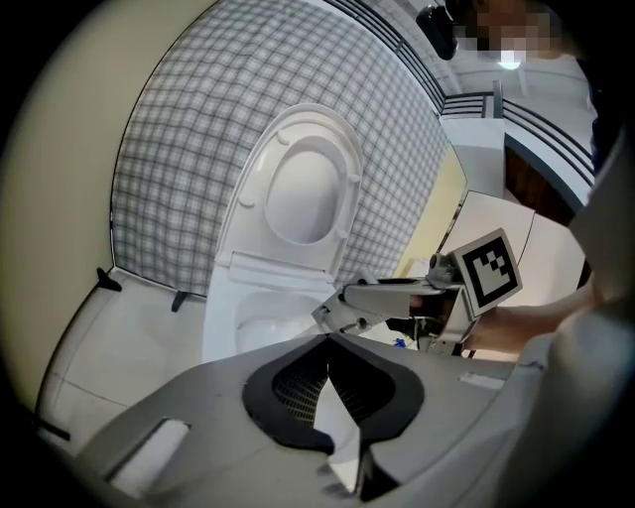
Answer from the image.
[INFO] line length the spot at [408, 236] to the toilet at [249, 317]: 1.232 metres
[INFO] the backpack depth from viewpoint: can't see any backpack
